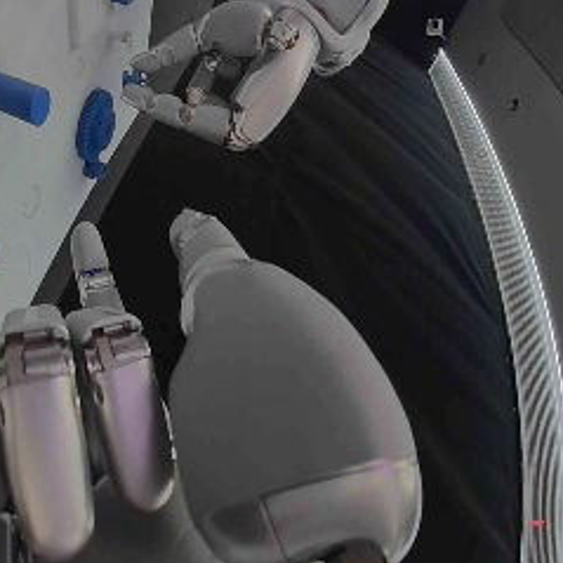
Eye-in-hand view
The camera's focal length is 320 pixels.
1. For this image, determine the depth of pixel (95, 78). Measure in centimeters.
I'd estimate 23.1 cm.
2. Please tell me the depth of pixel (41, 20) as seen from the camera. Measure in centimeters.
Around 12.8 cm.
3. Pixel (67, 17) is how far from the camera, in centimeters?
The camera is 15.4 cm from pixel (67, 17).
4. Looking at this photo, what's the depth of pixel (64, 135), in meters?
Pixel (64, 135) sits about 0.207 m away.
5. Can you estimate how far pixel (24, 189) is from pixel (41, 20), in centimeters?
approx 9.8 cm
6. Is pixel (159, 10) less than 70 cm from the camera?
yes
